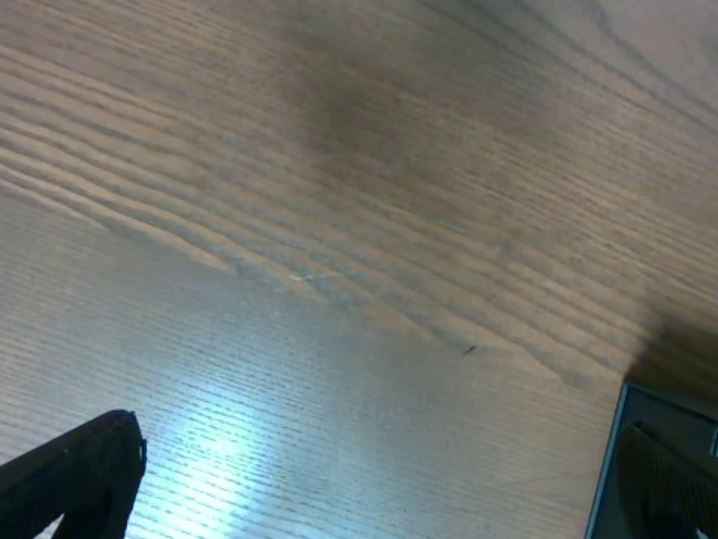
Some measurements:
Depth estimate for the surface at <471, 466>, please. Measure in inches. 12.2 inches
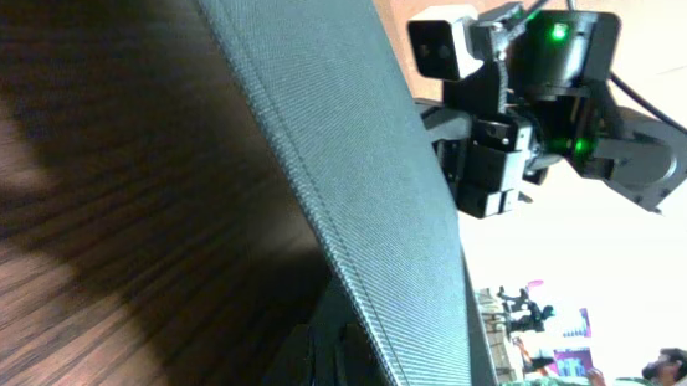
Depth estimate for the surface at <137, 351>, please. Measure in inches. 4.7 inches
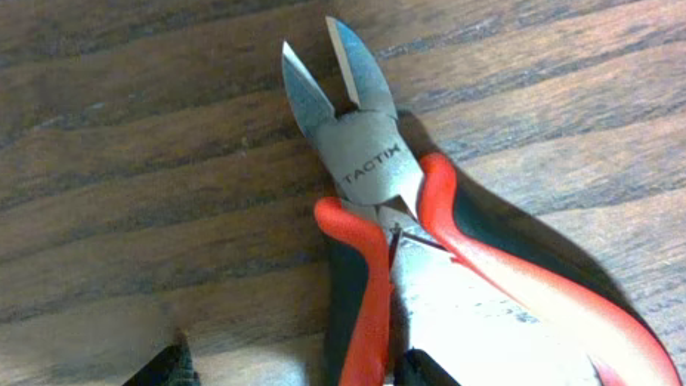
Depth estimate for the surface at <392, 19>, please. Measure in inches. 3.3 inches
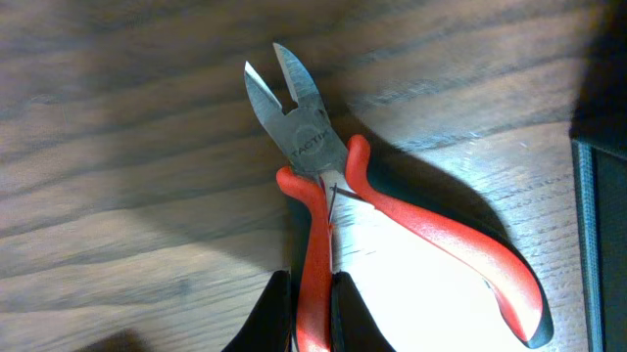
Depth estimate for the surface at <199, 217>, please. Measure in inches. 3.8 inches
